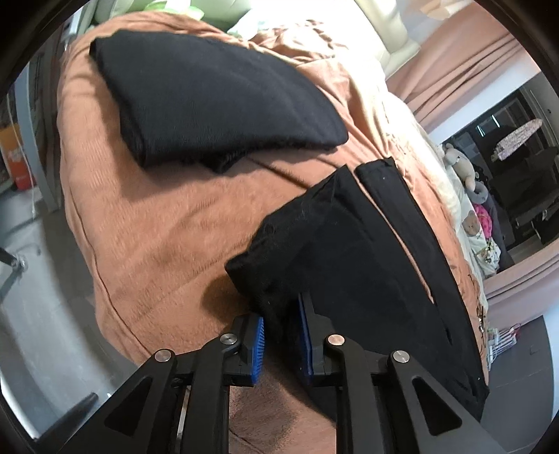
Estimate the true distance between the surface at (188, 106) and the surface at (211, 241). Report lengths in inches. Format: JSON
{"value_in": 3.3}
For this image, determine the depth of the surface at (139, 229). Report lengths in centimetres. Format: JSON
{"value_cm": 9.4}
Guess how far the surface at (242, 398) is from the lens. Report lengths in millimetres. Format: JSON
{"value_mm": 89}
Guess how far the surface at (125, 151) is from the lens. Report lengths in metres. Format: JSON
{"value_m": 0.098}
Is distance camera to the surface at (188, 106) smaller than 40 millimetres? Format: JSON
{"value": false}
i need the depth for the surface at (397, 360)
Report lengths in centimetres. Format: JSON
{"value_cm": 6.1}
